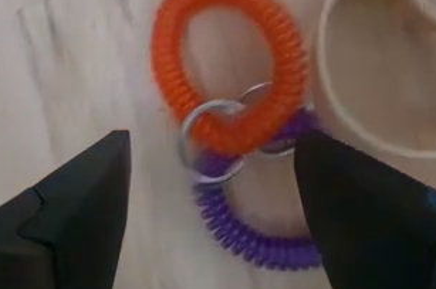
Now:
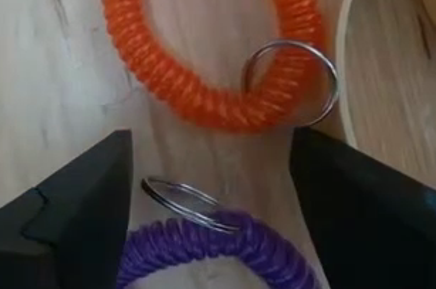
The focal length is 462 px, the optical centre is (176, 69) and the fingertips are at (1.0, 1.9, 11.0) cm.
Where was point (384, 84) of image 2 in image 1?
[376, 57]
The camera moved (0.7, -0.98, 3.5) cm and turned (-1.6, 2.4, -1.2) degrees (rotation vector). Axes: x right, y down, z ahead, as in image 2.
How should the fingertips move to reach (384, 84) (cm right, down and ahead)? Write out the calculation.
In image 1: (376, 57)
Lens distortion: small
With the camera's turn undone = (376, 57) rotated by (1.6, -2.4, 1.2) degrees = (354, 48)
Disparity in y = 48 − 84 = -36 px
Pixels from centre = 48 − 69 = -21 px
Depth = (focal length × move down − pixels from centre × move ahead) ÷ disparity = (462 × (-0.98) − (-21) × 3.5) ÷ (-36) = (-452.76 − (-73.5)) ÷ (-36) = -379.26 ÷ (-36) = 10.5 cm
Right of the camera = (x − centre x) × depth ÷ focal length = (384 − 176) × 10.5 ÷ 462 = 4.7 cm
Down from the camera = (y − centre y) × depth ÷ focal length = (84 − 69) × 10.5 ÷ 462 = 0.3 cm
Offset = (right, down, depth) − fingertips = (4.7, 0.3, 10.5) − (1.0, 1.9, 11.0) = (3.7, -1.6, -0.5) cm
Would closing now pinch that exact spot? maybe
